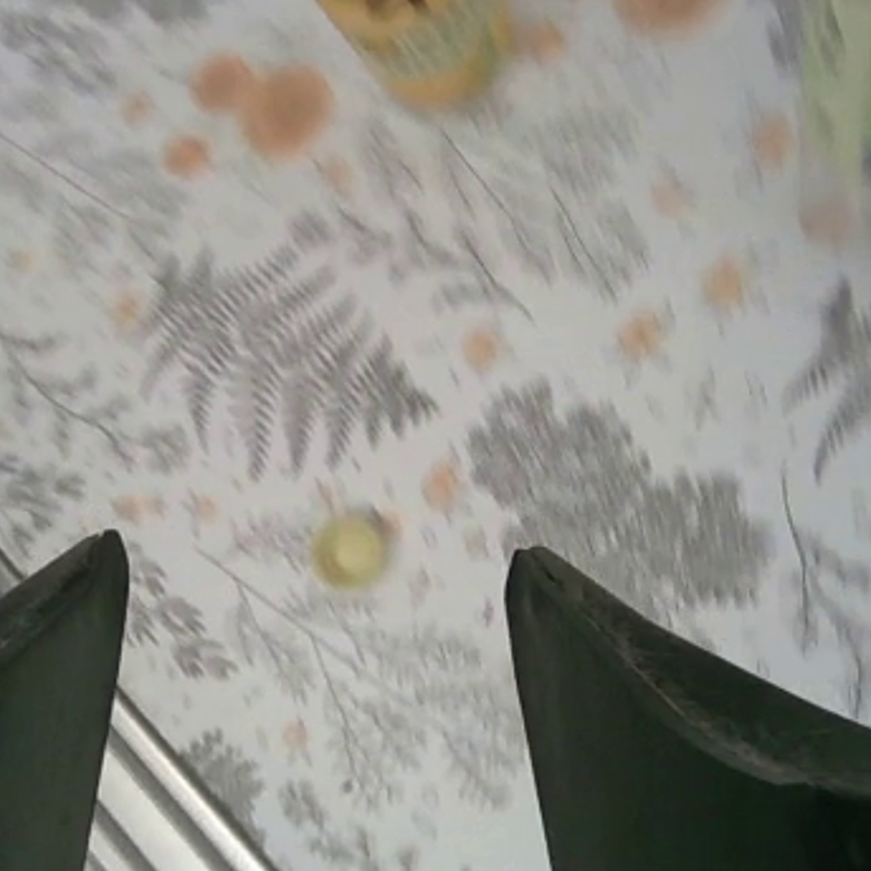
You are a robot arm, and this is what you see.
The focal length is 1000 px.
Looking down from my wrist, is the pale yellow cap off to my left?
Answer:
No
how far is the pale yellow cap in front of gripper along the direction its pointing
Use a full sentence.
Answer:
The forward offset of the pale yellow cap from the gripper's fingertips along the gripper's axis is 14.9 centimetres.
